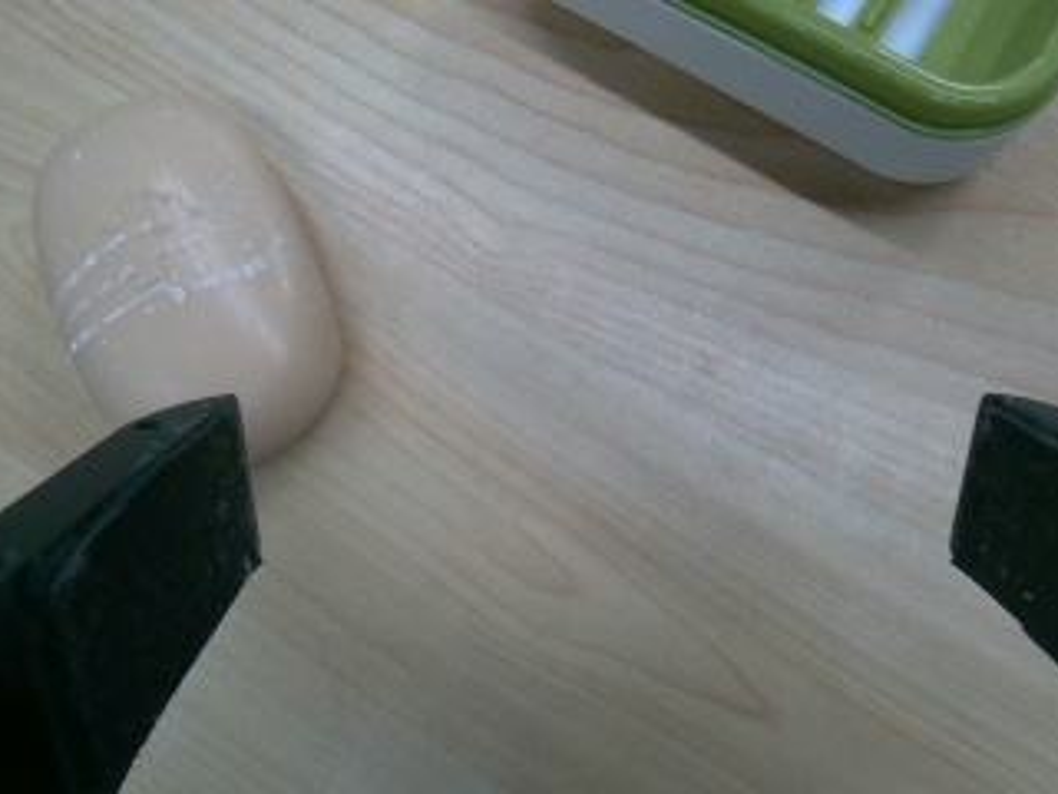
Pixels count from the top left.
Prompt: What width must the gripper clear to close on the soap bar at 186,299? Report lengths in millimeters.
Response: 56 mm.

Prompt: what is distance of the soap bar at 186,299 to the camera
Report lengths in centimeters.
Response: 14.8 cm.

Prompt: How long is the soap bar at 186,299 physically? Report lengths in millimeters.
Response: 87 mm.

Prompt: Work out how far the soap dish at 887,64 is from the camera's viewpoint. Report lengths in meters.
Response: 0.138 m.

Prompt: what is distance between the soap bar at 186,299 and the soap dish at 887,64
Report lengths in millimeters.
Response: 147 mm.

